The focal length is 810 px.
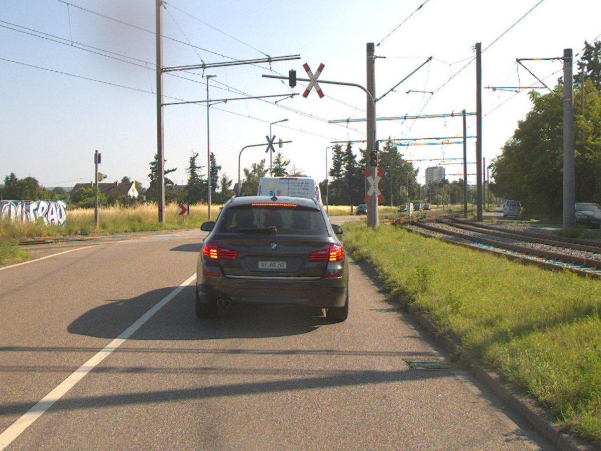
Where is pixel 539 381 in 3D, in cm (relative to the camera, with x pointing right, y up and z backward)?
(177, -110, -612)

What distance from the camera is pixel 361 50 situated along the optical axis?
33.8 meters

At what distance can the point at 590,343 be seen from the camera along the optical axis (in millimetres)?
6347

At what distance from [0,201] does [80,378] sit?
86.6 ft

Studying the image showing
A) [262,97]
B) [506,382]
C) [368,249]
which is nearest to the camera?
[506,382]

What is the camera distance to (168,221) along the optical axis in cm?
4205

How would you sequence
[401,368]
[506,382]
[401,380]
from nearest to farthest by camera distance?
[506,382], [401,380], [401,368]

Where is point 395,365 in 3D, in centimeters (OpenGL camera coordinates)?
(86, -121, -745)

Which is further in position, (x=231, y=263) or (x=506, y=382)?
(x=231, y=263)

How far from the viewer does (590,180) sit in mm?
61495

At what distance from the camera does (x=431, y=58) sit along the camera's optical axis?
33.5 meters

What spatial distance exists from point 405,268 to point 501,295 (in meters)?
4.43

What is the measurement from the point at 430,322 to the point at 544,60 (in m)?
26.5

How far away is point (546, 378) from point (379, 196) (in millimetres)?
24172

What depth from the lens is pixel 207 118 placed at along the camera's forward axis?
162 ft

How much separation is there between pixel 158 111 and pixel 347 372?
111ft

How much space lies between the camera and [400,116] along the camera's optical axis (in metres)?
61.1

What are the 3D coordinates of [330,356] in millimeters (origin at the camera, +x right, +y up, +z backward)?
(286, -1196, -7833)

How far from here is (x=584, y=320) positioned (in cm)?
761

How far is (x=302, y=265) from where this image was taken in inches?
358

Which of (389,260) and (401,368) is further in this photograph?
(389,260)

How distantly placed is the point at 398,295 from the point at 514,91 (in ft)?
77.1

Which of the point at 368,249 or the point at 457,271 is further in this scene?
the point at 368,249
